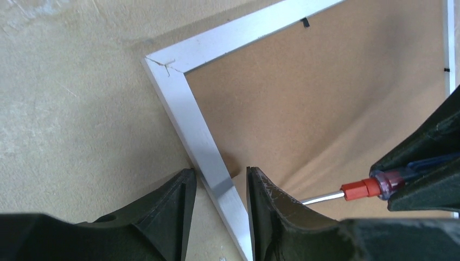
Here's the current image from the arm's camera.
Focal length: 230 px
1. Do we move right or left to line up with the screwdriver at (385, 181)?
right
